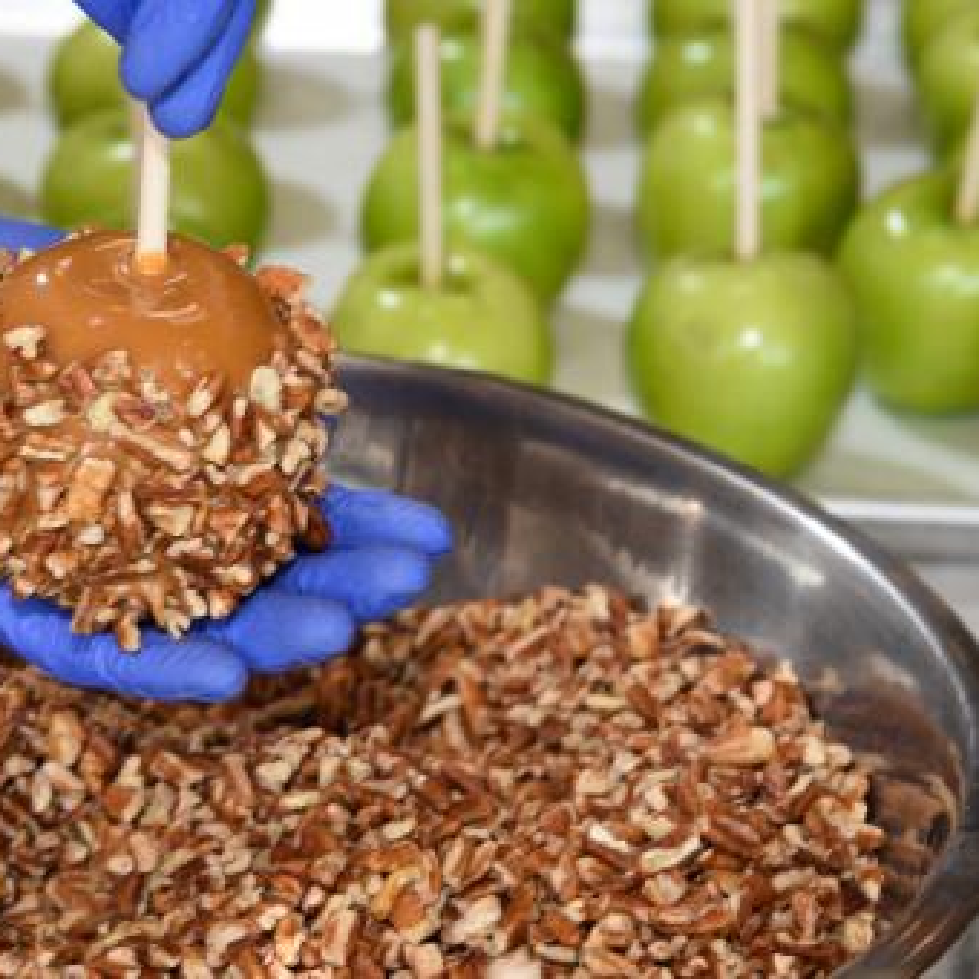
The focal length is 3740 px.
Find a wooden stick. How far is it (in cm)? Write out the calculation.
Position in the image: (430, 156)
Opposite edges: (424, 24), (433, 286)
Span in pixels = √((433 - 424)² + (286 - 24)²) = 262 px
Actual span ≈ 8.1 cm
Depth = focal length × actual span / span in pixels = 3740 × 8.1 / 262 = 115.6 cm
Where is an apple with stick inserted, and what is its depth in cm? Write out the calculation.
Position in the image: (441, 277)
Opposite edges: (416, 30), (462, 367)
Span in pixels = √((462 - 416)² + (367 - 30)²) = 340 px
Actual span ≈ 11.1 cm
Depth = focal length × actual span / span in pixels = 3740 × 11.1 / 340 = 122.1 cm
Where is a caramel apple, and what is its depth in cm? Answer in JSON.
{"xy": [131, 430], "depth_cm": 89.8}
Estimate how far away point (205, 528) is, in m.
0.908
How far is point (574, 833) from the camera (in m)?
0.965
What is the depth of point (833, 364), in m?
1.229
